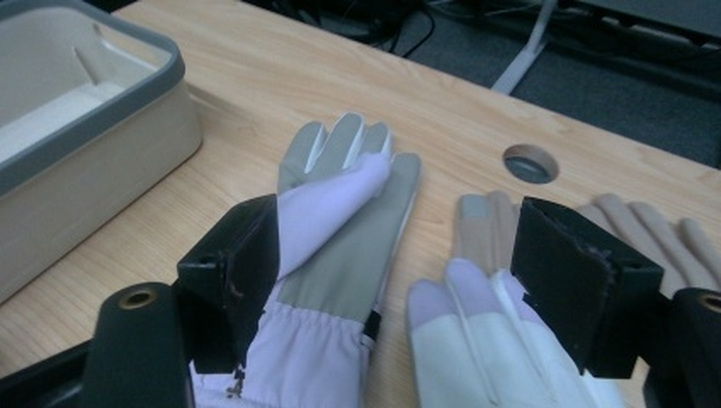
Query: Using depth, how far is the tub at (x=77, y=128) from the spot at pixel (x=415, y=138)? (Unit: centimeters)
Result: 25.8 cm.
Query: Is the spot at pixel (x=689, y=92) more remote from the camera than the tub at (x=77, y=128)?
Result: Yes.
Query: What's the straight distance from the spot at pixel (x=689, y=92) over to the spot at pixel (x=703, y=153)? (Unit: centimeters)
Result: 35.8 cm.
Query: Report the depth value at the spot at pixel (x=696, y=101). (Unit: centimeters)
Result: 137.0 cm.
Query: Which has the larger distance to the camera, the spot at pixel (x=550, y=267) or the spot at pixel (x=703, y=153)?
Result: The spot at pixel (x=703, y=153).
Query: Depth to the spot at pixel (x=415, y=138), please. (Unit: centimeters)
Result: 34.8 cm.
